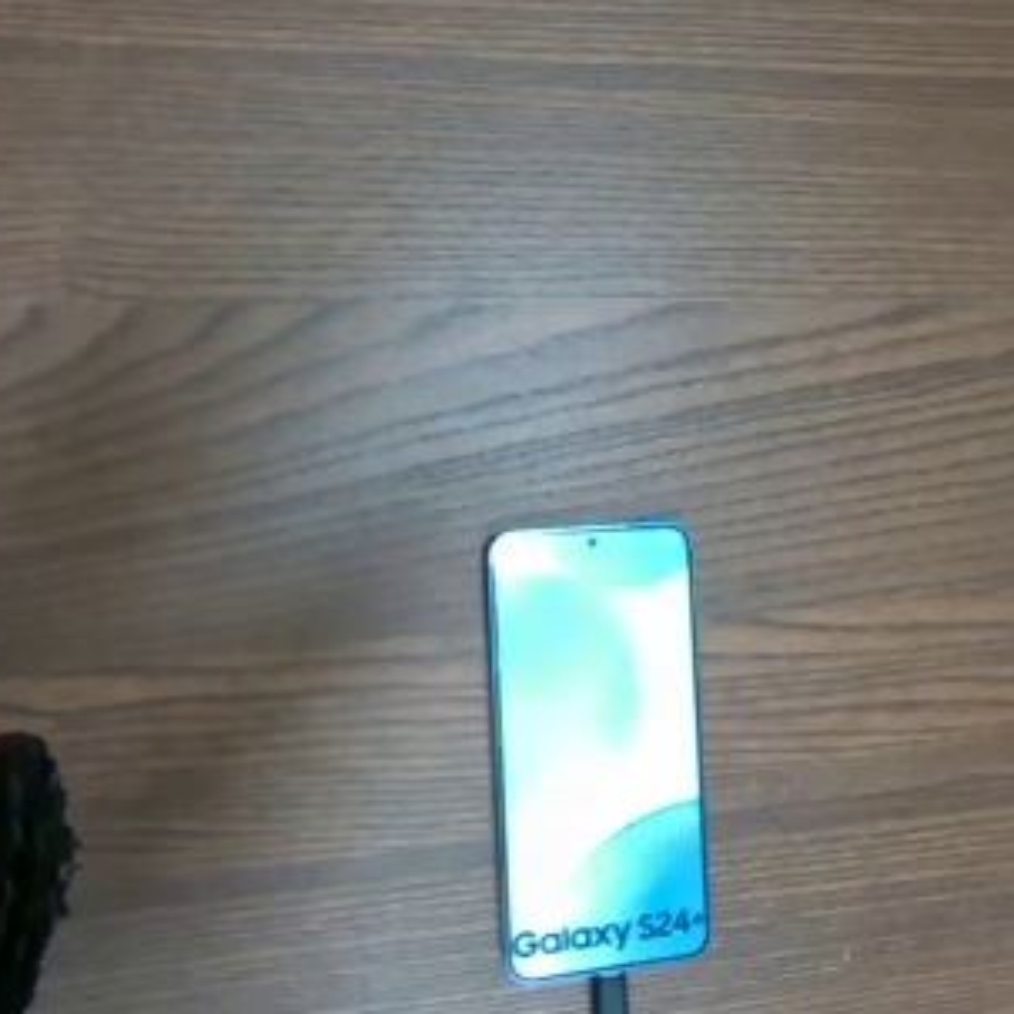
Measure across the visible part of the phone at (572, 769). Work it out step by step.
Real span ≈ 7.7 cm
Opposite edges: (494, 774), (705, 762)
Span in pixels = sqrt((705 - 494)^2 + (774 - 762)^2) = 211 px
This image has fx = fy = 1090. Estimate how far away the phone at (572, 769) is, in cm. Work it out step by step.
Distance from the camera = focal length * real span / span in pixels = 1090 * 7.7 / 211 = 39.8 cm
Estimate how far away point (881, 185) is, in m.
0.44
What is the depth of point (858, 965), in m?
0.42
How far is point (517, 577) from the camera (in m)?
0.39
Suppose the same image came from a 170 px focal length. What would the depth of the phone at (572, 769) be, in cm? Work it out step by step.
Distance from the camera = focal length * real span / span in pixels = 170 * 7.7 / 211 = 6.2 cm
